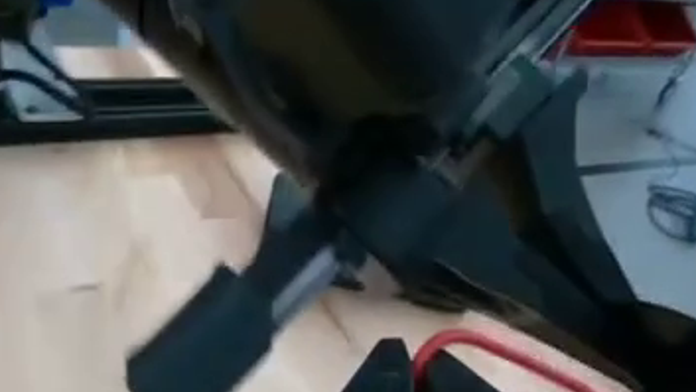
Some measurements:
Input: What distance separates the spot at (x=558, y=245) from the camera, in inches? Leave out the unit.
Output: 6.3
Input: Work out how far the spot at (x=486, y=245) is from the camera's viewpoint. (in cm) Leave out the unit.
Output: 15.2
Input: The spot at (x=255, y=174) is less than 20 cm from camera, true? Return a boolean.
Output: false
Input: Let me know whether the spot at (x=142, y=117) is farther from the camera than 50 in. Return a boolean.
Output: false
